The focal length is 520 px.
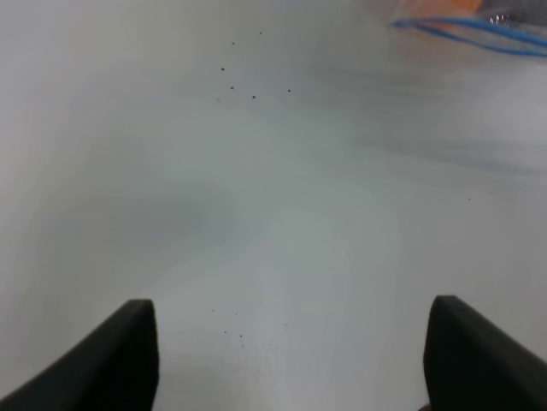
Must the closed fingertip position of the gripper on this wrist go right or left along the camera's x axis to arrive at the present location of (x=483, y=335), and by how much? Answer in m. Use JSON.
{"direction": "right", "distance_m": 0.036}

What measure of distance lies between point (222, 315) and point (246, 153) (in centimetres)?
14.7

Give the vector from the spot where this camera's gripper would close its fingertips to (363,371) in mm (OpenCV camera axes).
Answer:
(57, 85, 247)

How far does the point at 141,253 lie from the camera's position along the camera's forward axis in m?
0.418

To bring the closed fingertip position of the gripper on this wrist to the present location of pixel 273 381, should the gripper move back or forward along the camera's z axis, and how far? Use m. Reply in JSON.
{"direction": "forward", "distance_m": 0.242}

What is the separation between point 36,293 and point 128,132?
0.512 ft

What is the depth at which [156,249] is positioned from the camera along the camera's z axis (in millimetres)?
420

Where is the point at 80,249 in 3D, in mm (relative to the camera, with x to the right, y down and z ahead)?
(-158, 33, 417)

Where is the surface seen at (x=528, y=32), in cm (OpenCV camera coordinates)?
(24.9, -17.5, 52.0)

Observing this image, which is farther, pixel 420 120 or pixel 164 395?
pixel 420 120

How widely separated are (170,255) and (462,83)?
321mm

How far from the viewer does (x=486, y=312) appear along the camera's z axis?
39.5 centimetres

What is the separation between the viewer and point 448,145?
1.556 ft

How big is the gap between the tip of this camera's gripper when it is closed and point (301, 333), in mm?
271

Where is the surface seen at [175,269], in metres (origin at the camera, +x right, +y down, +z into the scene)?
(-0.082, 0.048, 0.413)

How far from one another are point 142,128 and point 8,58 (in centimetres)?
15.2

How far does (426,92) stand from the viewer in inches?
19.63

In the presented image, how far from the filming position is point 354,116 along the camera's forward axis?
0.483 meters

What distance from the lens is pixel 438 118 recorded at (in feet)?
1.597

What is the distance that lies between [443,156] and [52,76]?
0.366m

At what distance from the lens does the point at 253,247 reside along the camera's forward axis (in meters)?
0.424

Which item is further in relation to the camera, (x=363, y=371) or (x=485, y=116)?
(x=485, y=116)

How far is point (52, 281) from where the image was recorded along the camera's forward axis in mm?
405

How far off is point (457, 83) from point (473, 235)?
0.523 feet
